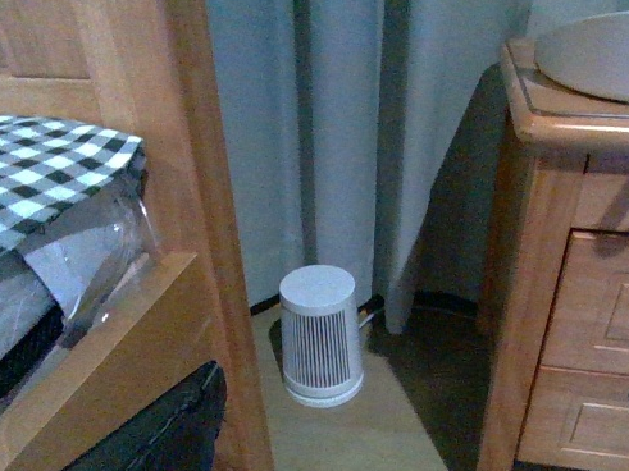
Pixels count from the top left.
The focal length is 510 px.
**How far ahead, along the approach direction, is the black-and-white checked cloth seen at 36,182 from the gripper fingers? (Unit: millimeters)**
185

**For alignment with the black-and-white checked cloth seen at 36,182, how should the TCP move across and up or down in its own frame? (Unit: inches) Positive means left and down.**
(7.7, 0.9)

